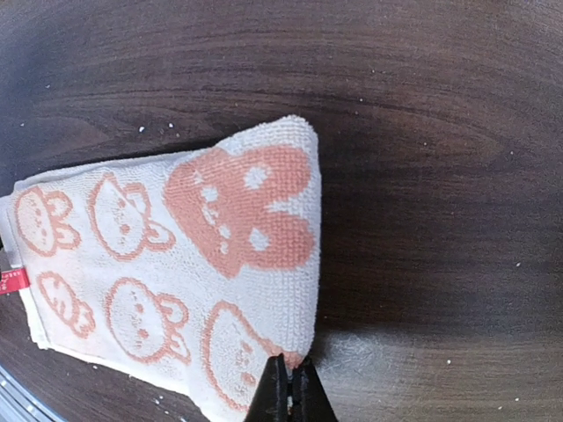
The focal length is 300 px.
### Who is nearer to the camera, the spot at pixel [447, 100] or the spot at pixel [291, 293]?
It's the spot at pixel [291, 293].

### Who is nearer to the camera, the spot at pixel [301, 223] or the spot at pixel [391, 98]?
It's the spot at pixel [301, 223].

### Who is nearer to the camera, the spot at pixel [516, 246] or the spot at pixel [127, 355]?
It's the spot at pixel [516, 246].

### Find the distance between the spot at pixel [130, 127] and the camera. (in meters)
The depth is 0.160 meters.

